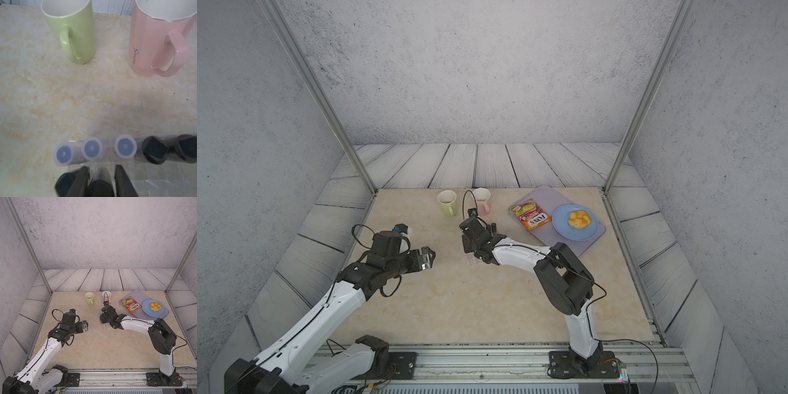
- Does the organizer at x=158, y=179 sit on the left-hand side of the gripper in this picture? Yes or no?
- no
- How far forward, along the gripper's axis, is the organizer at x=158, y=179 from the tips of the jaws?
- 0.037 m
